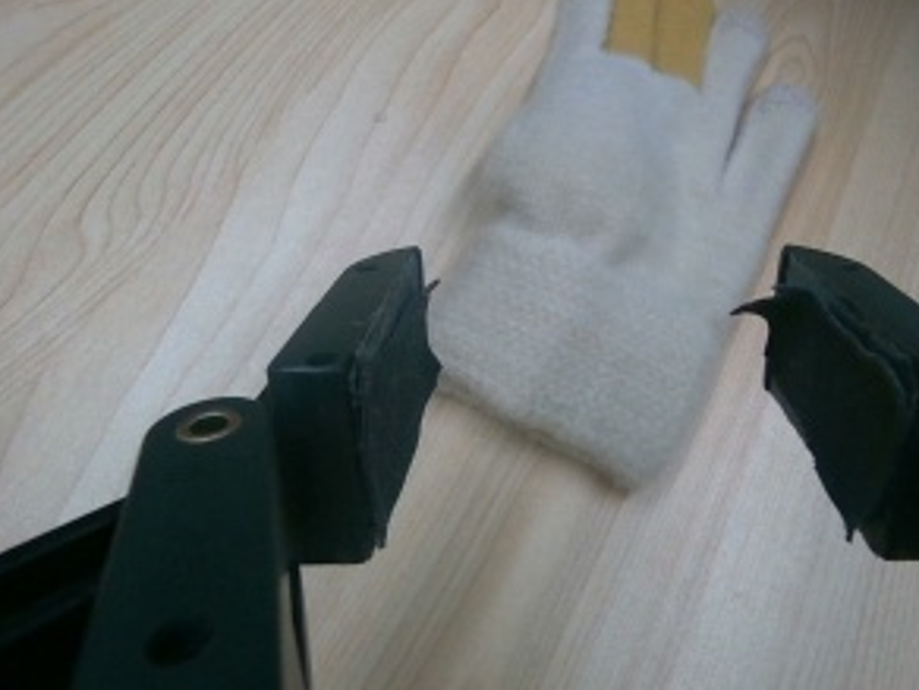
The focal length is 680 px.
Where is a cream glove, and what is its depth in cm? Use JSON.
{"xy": [634, 181], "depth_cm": 22.6}
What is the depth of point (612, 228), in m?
0.217
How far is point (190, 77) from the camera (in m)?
0.222
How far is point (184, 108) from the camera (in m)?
0.216
